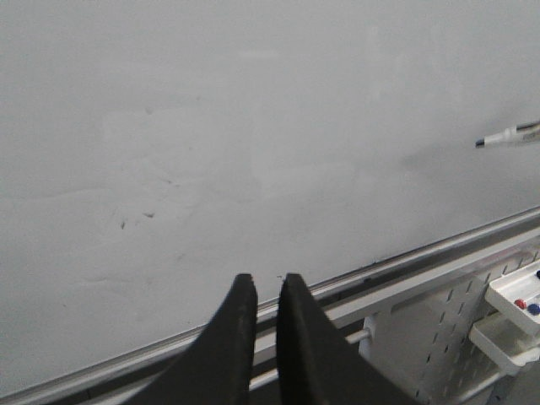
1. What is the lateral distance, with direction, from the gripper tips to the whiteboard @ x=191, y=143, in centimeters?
4.9 cm to the left
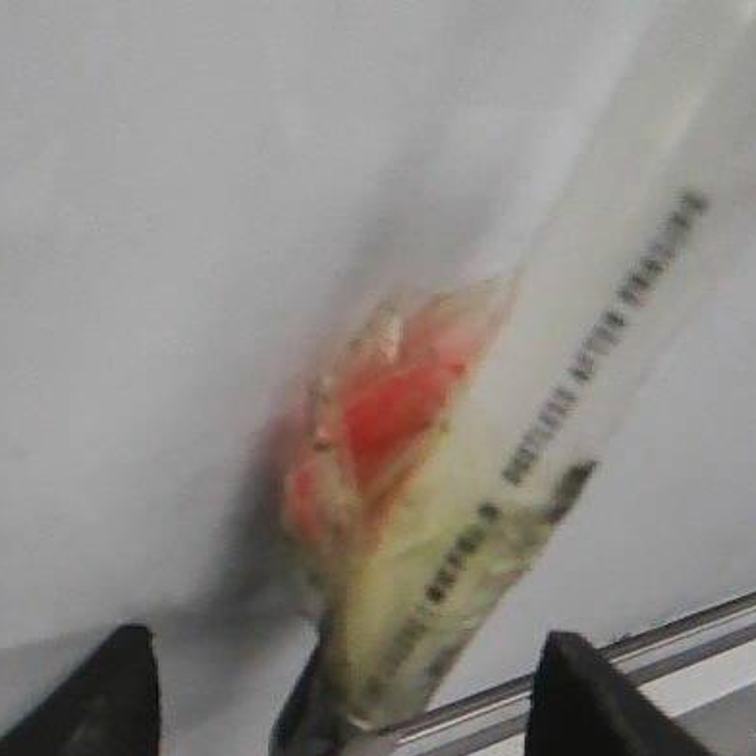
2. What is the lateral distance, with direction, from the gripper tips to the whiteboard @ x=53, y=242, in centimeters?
2.4 cm to the left
